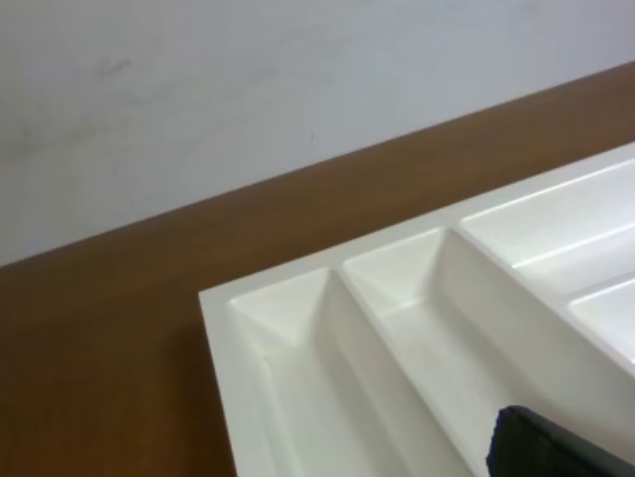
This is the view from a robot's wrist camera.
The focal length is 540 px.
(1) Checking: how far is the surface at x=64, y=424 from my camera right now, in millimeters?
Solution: 344 millimeters
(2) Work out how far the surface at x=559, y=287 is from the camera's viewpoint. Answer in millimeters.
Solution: 376 millimeters
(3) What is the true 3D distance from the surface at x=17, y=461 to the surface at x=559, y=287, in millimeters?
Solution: 370 millimeters
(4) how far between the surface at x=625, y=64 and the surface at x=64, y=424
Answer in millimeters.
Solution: 702 millimeters
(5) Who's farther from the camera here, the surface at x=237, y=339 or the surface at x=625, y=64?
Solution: The surface at x=625, y=64
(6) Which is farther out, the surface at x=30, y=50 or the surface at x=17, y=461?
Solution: The surface at x=30, y=50
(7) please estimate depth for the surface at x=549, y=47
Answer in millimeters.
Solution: 644 millimeters
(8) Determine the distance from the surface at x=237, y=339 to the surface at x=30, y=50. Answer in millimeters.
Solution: 376 millimeters
